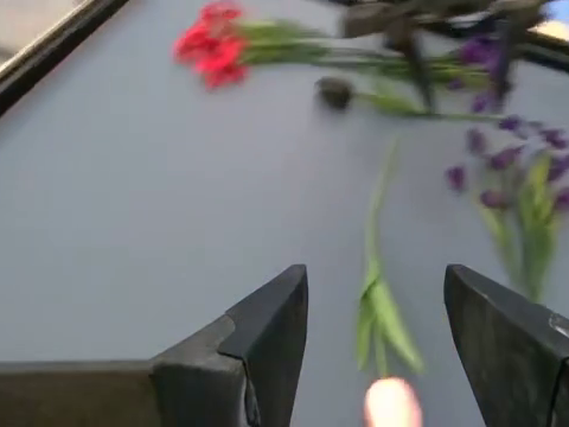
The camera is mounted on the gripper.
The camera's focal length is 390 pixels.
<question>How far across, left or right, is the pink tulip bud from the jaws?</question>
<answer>Right: 1.1 inches</answer>
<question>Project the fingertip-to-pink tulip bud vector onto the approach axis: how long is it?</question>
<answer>5.0 inches</answer>
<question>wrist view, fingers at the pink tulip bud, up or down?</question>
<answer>Down</answer>
